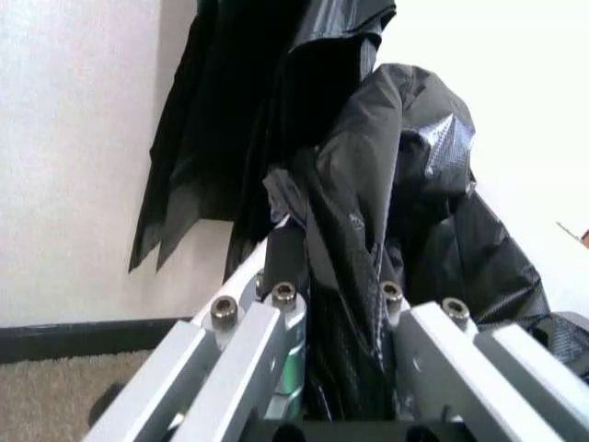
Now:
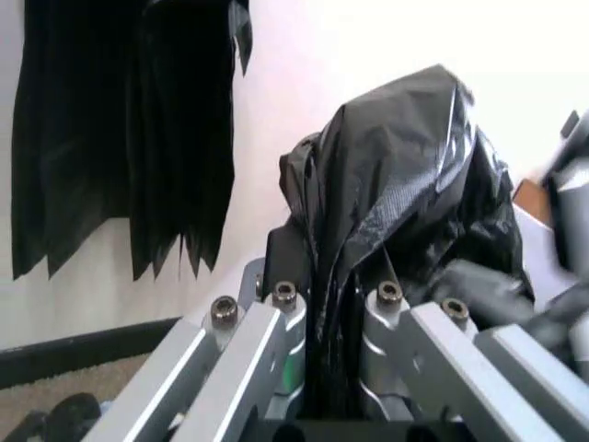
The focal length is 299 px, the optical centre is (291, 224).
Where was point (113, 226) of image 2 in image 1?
[201, 226]
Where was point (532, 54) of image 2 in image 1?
out of view
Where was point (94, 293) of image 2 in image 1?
[175, 282]
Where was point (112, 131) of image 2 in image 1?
[230, 148]
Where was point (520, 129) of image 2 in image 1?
out of view
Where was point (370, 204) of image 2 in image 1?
moved
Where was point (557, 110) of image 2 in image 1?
out of view
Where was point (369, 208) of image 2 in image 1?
moved
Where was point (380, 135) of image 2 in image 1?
moved
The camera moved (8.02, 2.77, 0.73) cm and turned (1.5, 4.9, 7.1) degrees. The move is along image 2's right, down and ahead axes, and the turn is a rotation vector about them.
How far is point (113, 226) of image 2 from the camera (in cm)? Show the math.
Same point in image 1: (201, 226)
Lens distortion: small
With the camera's turn undone = (201, 226) rotated by (-1.5, -4.9, -7.1) degrees = (174, 247)
Parallax in x = 174 − 113 = 61 px
Pixels from centre = 174 − 291 = -117 px
Depth = (focal length × move right − pixels from centre × move ahead) ÷ parallax = (299 × 8.02 − (-117) × 0.73) ÷ 61 = (2397.98 − (-85.41)) ÷ 61 = 2483.39 ÷ 61 = 40.7 cm
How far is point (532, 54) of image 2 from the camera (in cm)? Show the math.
Same point in image 1: out of view, so can't triangulate
Depth ≈ 88.9 cm
